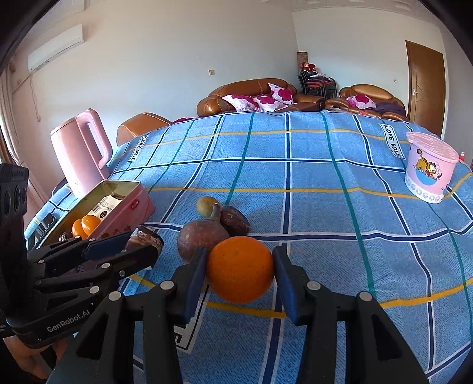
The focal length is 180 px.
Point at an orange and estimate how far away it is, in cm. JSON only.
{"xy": [240, 270], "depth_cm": 10.1}
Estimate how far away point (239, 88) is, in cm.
235.1
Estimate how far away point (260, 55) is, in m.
2.502
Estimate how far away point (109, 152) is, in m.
0.369
